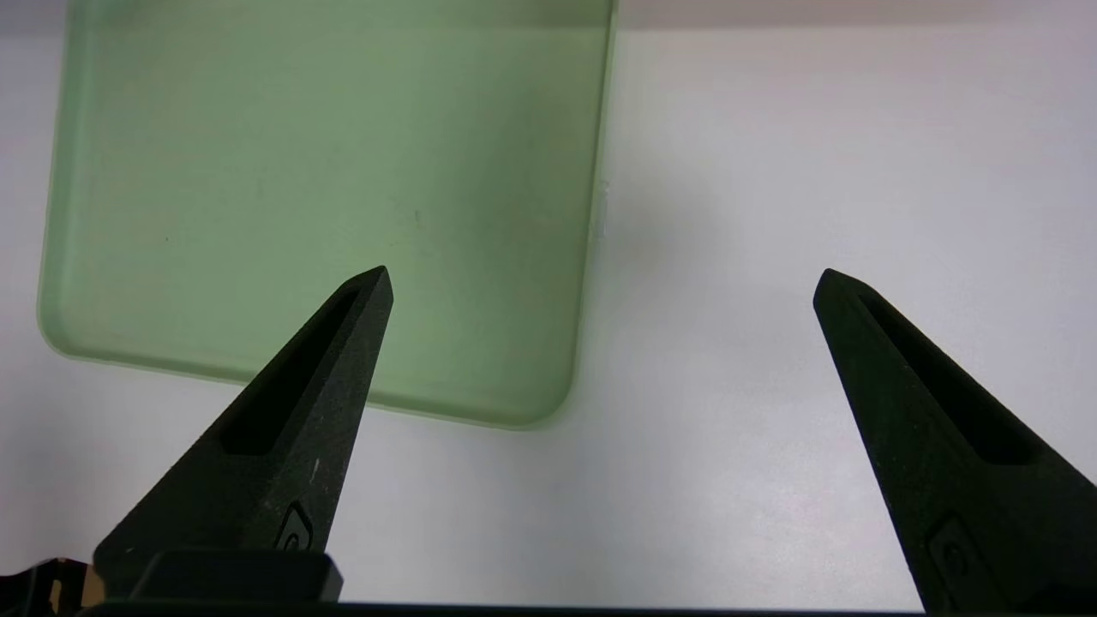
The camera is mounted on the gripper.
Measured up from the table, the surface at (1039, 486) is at 22.1 cm.
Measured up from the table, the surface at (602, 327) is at 0.0 cm.
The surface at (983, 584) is 22.2 cm above the table.
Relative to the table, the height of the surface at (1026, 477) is 22.0 cm.
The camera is 30.2 cm above the table.
